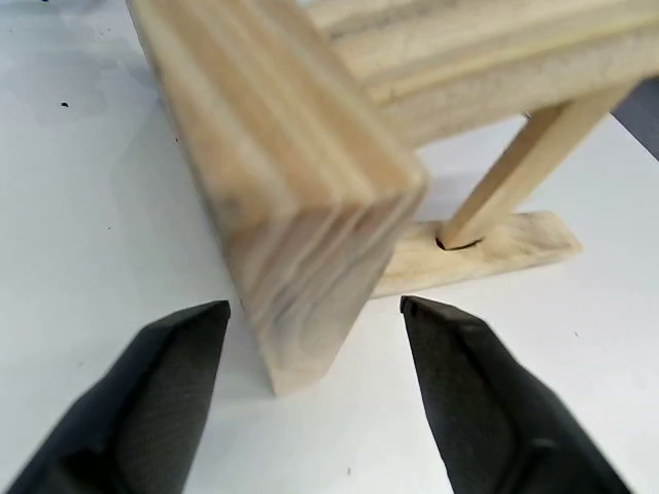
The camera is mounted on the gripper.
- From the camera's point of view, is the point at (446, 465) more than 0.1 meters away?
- no
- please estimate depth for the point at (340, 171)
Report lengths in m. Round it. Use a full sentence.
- The camera sees the point at (340, 171) at a depth of 0.06 meters.
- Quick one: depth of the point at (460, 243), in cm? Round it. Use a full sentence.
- From the lens, the point at (460, 243) is about 21 centimeters away.
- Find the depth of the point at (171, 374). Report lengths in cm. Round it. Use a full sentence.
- The point at (171, 374) has a depth from the camera of 7 centimeters.
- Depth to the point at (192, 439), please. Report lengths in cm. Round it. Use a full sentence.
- The point at (192, 439) is at a depth of 8 centimeters.
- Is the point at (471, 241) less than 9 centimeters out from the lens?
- no
